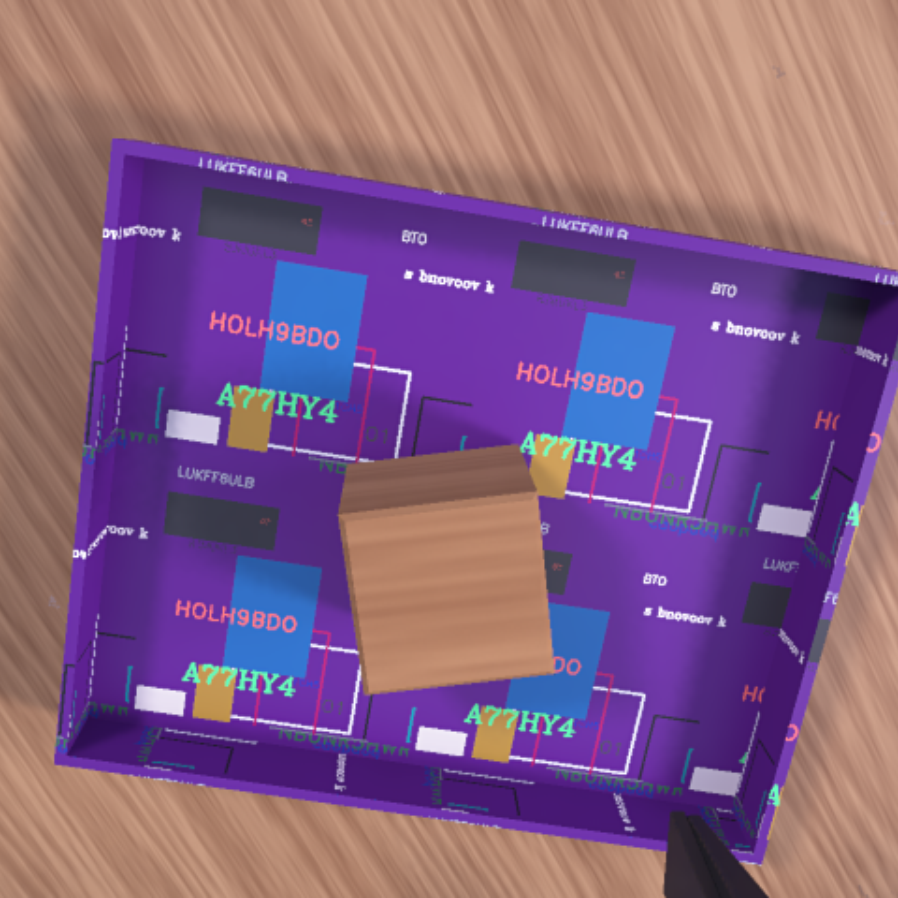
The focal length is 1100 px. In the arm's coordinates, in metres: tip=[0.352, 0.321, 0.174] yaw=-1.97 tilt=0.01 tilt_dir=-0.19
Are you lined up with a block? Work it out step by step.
Block: at (446, 569)
Spot straight below the gripper: (353, 602)
Error right in the image ~ 0.019 m
Error up in the image ~ 0.023 m
Image right, in the arm's axes = (cos(yaw), sin(yaw)) = (cos(-1.97), sin(-1.97)) = (-0.389, -0.921)
Image up, in the arm's axes = (-sin(yaw), cos(yaw)) = (0.921, -0.389)
Move = error right * image right + error up * image up = 0.019 * (-0.389, -0.921) + 0.023 * (0.921, -0.389) = (0.014, -0.026) m
New position = tip + move = (0.352, 0.321) + (0.014, -0.026) = (0.366, 0.295) m
Length of the move = sqrt(0.014**2 + (-0.026)**2) = 0.030 m
Lined up (within 0.02 m)? 0.030 >= 0.02, so no
